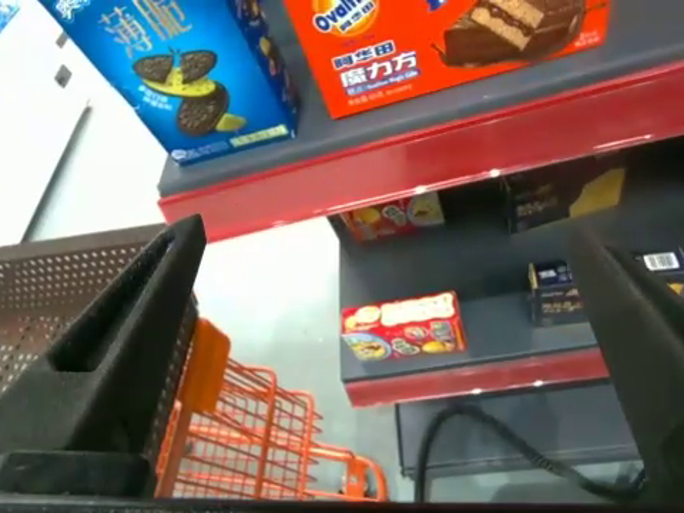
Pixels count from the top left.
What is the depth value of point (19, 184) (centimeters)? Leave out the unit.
215.3
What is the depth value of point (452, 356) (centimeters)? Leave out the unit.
65.2
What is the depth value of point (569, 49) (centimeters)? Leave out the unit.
28.4
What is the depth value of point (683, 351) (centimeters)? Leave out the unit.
8.1
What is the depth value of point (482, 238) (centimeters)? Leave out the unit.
74.5
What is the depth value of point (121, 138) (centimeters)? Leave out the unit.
227.0
